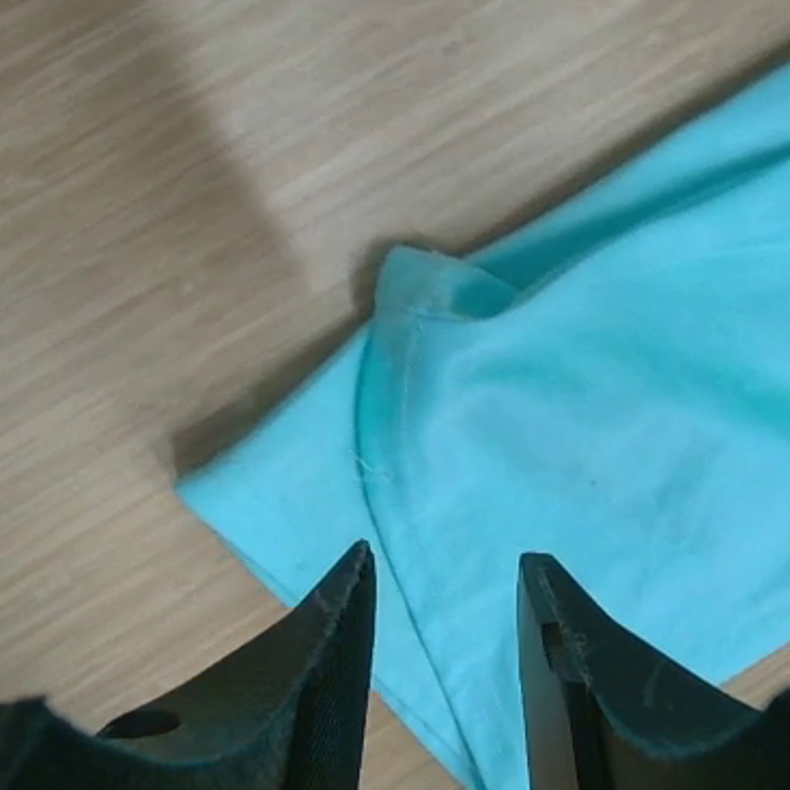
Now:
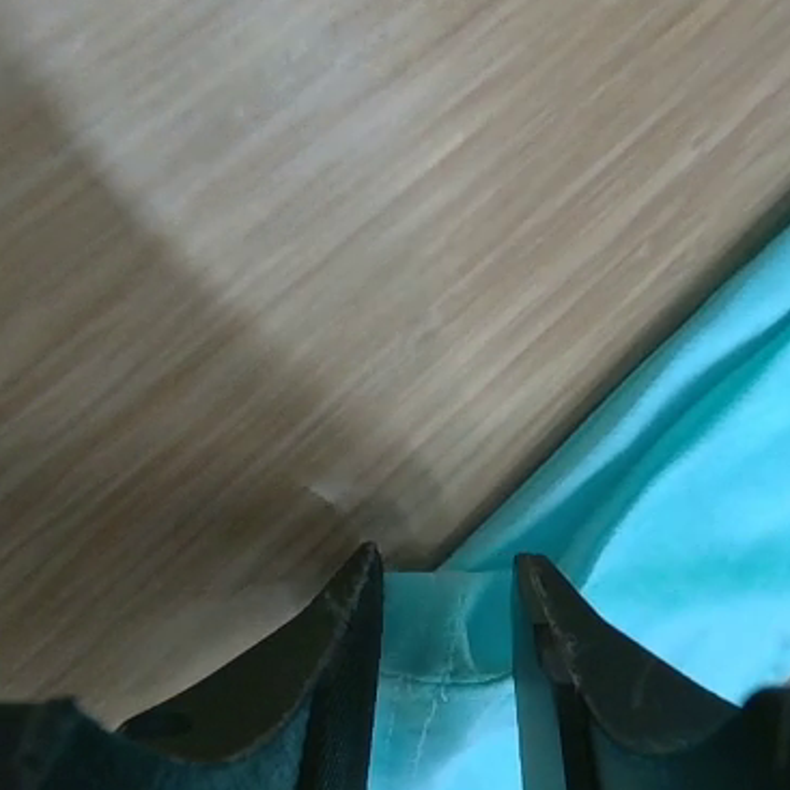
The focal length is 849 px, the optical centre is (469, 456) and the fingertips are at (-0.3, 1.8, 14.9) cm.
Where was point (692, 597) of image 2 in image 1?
[700, 403]
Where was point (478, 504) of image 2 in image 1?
[508, 216]
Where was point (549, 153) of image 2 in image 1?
out of view
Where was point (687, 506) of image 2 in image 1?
[691, 307]
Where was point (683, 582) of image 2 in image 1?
[686, 382]
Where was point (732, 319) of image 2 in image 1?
[744, 122]
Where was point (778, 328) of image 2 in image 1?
out of view
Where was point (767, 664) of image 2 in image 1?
out of view
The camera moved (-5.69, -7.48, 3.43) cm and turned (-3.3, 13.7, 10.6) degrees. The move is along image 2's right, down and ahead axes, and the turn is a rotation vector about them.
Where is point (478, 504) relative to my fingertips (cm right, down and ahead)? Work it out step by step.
Same point in image 1: (508, 216)
Lens distortion: small
With the camera's turn undone = (508, 216) rotated by (3.3, -13.7, -10.6) degrees = (251, 172)
Disparity in y = 172 - 504 = -332 px
Pixels from centre = 172 - 456 = -284 px
Depth = (focal length · move down - pixels from centre · move ahead) / disparity = (849 · (-7.48) - (-284) · 3.43) / (-332) = (-6350.52 - (-974.12)) / (-332) = -5376.4 / (-332) = 16.2 cm
Right of the camera = (x - centre x) · depth / focal length = (478 - 469) · 16.2 / 849 = 0.2 cm
Down from the camera = (y - centre y) · depth / focal length = (504 - 456) · 16.2 / 849 = 0.9 cm
Offset = (right, down, depth) - fingertips = (0.2, 0.9, 16.2) - (-0.3, 1.8, 14.9) = (0.5, -0.9, 1.3) cm
Between the fingers? no
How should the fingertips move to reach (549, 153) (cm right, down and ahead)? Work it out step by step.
Same point in image 1: out of view, so can't triangulate
Depth by eye ≈ 13.5 cm
Right of the camera = (x - centre x) · depth / focal length = (549 - 469) · 13.5 / 849 = 1.3 cm
Down from the camera = (y - centre y) · depth / focal length = (153 - 456) · 13.5 / 849 = -4.8 cm
Offset = (right, down, depth) - fingertips = (1.3, -4.8, 13.5) - (-0.3, 1.8, 14.9) = (1.6, -6.6, -1.4) cm
Between the fingers? no
